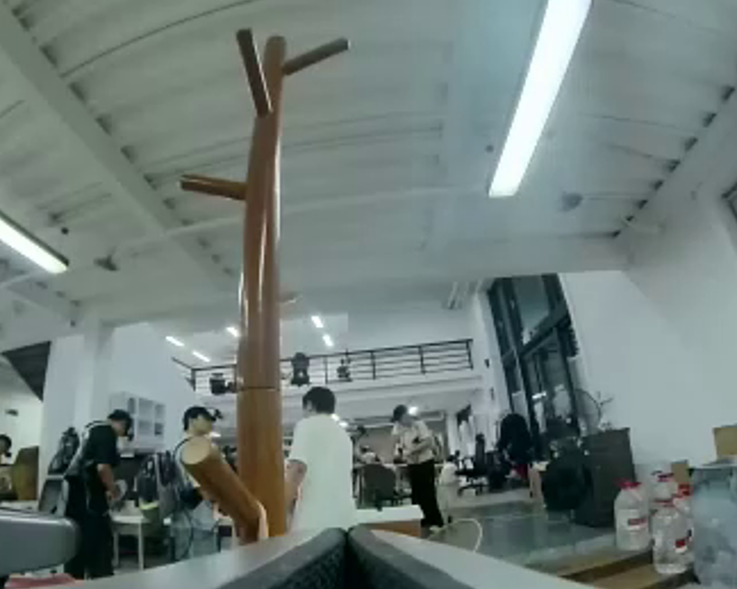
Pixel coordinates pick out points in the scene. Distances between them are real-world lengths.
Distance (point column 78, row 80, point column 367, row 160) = 203 cm
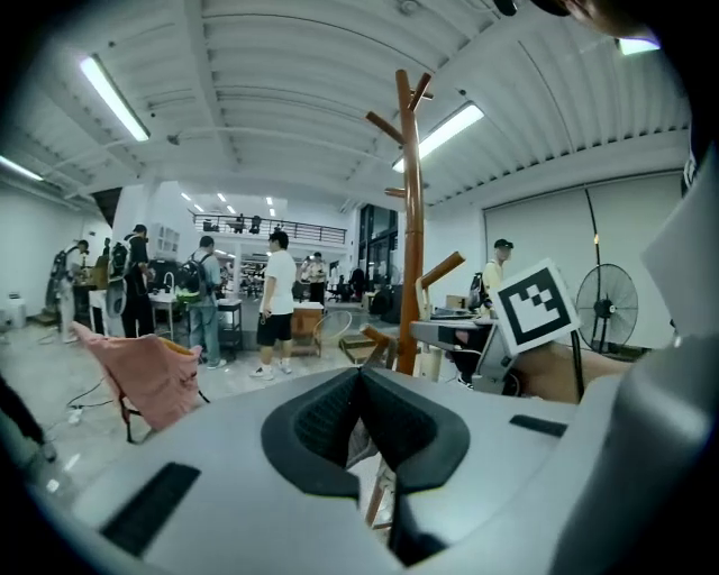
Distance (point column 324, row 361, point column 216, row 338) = 177 cm
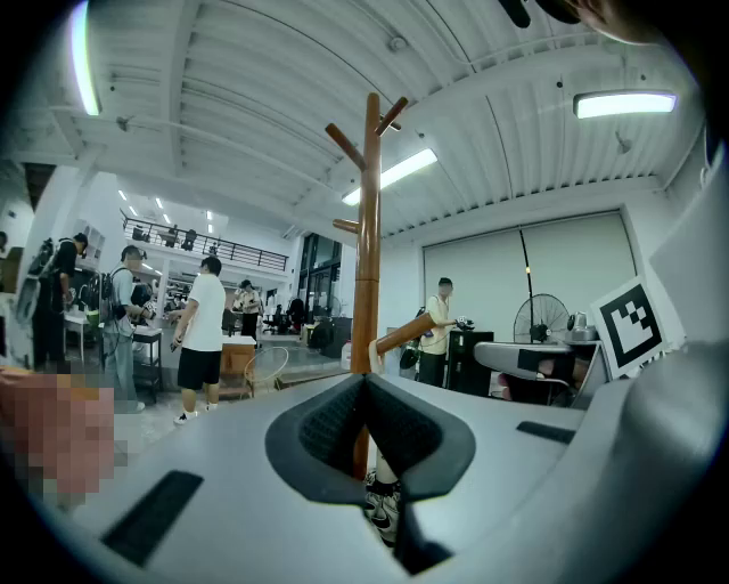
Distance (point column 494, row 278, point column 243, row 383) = 482 cm
